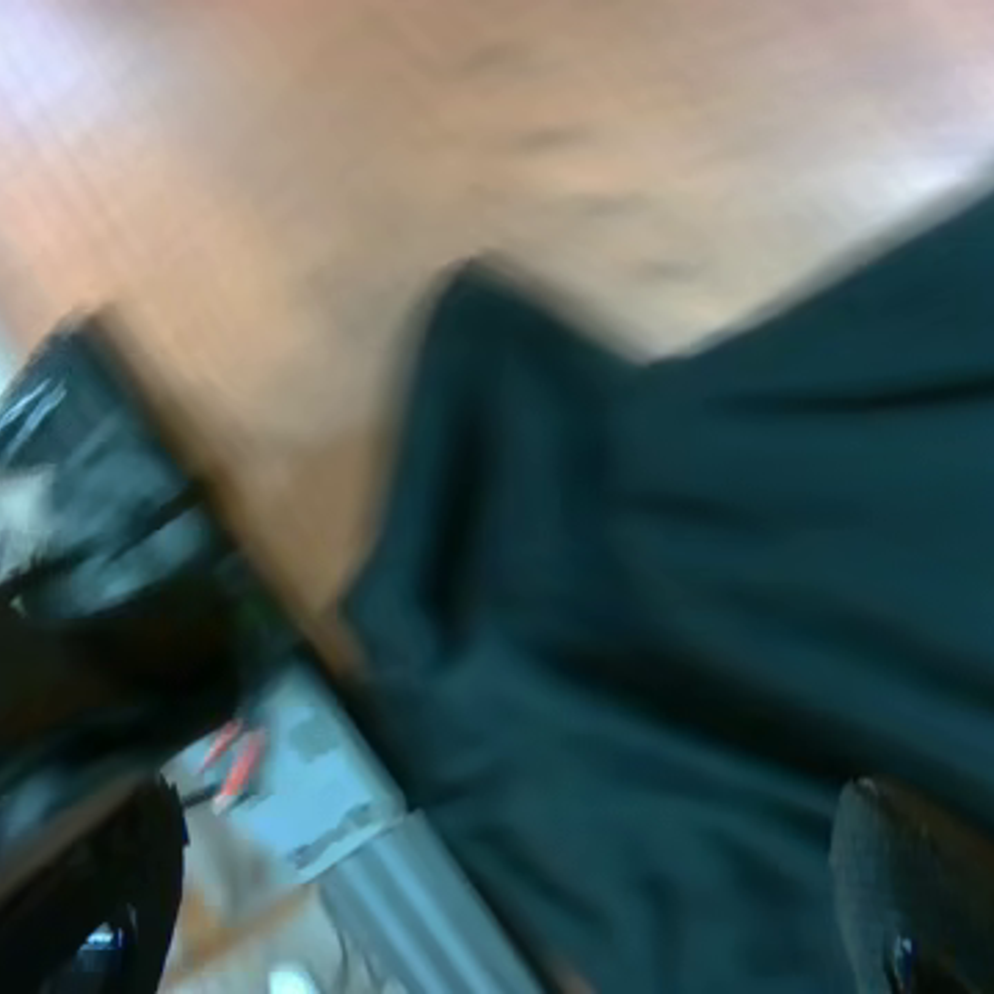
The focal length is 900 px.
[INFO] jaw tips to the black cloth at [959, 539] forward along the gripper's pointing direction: 0.172 m
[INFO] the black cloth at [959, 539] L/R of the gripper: right
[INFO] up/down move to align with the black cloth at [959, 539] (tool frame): down by 0.055 m
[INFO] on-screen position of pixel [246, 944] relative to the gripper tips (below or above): below
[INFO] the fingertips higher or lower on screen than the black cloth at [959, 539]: lower
